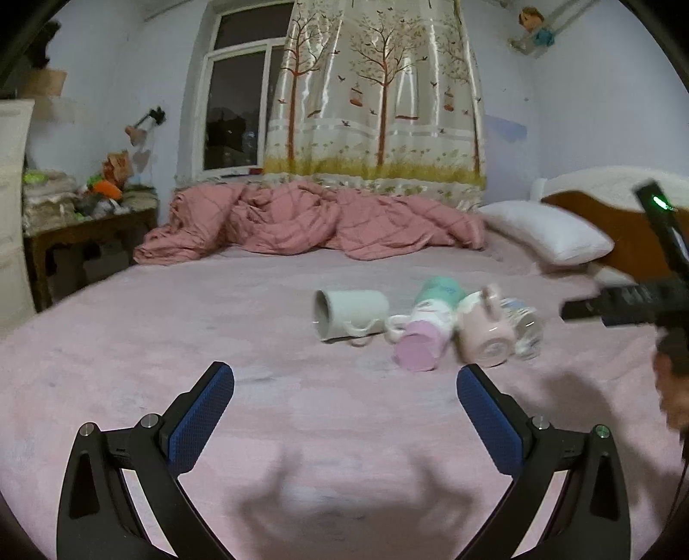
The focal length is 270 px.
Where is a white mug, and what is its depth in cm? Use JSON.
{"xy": [357, 313], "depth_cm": 40.7}
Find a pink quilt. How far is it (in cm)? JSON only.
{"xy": [297, 216], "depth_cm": 103.5}
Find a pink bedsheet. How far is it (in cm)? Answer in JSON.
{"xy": [336, 453], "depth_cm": 20.7}
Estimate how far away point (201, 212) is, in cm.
92.4
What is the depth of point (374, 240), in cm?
106.0
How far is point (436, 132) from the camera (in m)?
1.133
